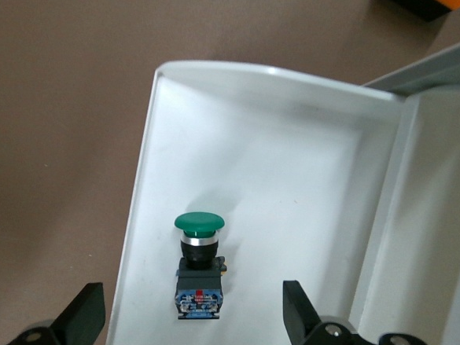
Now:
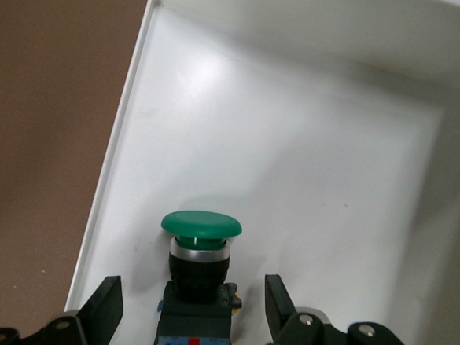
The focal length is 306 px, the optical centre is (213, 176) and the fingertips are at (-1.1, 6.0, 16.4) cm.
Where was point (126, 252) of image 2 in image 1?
[152, 241]
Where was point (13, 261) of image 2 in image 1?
[68, 249]
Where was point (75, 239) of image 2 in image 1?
[112, 231]
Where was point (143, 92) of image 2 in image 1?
[156, 136]
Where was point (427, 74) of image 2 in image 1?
[346, 110]
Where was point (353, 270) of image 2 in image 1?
[301, 244]
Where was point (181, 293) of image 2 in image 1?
[189, 264]
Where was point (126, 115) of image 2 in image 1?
[145, 152]
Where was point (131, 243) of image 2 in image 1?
[155, 235]
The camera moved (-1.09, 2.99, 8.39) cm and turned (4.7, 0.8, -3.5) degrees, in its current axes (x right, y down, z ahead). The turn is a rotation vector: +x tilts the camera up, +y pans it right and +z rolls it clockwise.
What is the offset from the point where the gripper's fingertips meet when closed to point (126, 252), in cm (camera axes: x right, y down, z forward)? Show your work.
Match in image 1: (152, 241)
Lens distortion: small
With the camera's turn undone = (152, 241) rotated by (-4.7, -0.8, 3.5) degrees = (142, 264)
Parallax in x = 142 - 126 = 16 px
Pixels from centre = 142 - 213 = -71 px
Depth = (focal length * move right - pixels from centre * move ahead) / parallax = (306 * (-1.09) - (-71) * 8.39) / 16 = (-333.54 - (-595.69)) / 16 = 262.15 / 16 = 16.4 cm
Right of the camera = (x - centre x) * depth / focal length = (126 - 213) * 16.4 / 306 = -4.7 cm
Down from the camera = (y - centre y) * depth / focal length = (252 - 176) * 16.4 / 306 = 4.1 cm
From the fingertips = (right, down, depth) - fingertips = (-4.7, 4.1, 16.4) - (-1.1, 6.0, 16.4) = (-3.6, -1.9, 0.0) cm
Between the fingers? no
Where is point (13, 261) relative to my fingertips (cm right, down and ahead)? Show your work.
Match in image 1: (68, 249)
Lens distortion: small
With the camera's turn undone = (68, 249) rotated by (-4.7, -0.8, 3.5) degrees = (54, 267)
Parallax in x = 54 - 13 = 41 px
Pixels from centre = 54 - 213 = -159 px
Depth = (focal length * move right - pixels from centre * move ahead) / parallax = (306 * (-1.09) - (-159) * 8.39) / 41 = (-333.54 - (-1334.01)) / 41 = 1000.47 / 41 = 24.4 cm
Right of the camera ≈ -16.2 cm
Down from the camera ≈ 6.8 cm
From the fingertips = (right, down, depth) - fingertips = (-16.2, 6.8, 24.4) - (-1.1, 6.0, 16.4) = (-15.1, 0.8, 8.0) cm
Between the fingers? no
